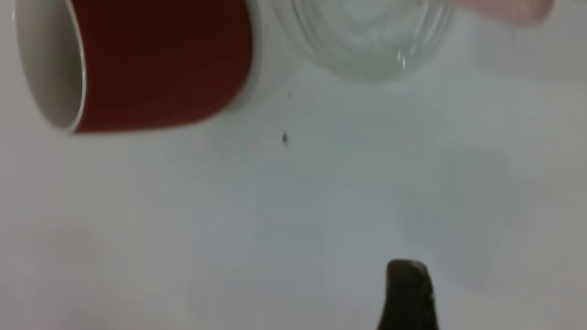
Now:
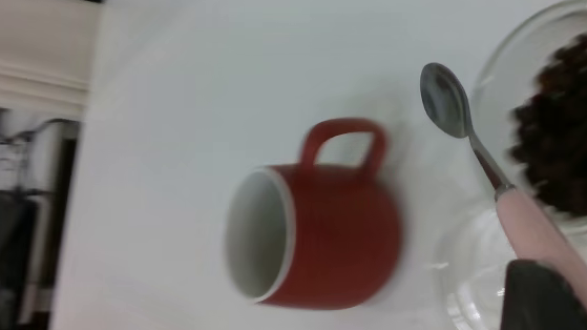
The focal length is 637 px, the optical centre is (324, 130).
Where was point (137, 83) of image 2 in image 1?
out of view
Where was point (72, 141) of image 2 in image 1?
out of view
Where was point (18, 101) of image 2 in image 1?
out of view
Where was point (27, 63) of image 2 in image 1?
out of view
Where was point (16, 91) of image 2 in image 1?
out of view
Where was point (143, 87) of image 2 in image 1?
out of view
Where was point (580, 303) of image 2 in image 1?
on the gripper
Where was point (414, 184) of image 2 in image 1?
out of view
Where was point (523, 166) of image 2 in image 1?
out of view
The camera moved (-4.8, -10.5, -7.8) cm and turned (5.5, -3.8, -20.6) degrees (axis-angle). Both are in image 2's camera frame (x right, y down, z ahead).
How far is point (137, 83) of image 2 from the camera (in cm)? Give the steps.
Same point in image 1: out of view, so can't triangulate
Estimated depth ≈ 77.9 cm
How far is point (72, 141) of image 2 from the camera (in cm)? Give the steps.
Same point in image 1: out of view, so can't triangulate
Estimated depth ≈ 128.9 cm
